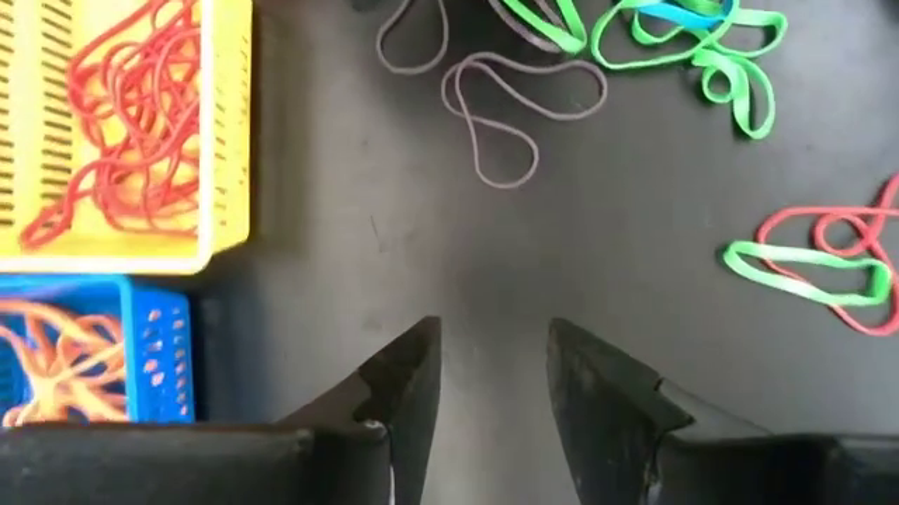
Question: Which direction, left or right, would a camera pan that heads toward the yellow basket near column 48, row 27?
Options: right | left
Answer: left

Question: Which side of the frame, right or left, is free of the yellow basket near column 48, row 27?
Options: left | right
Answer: right

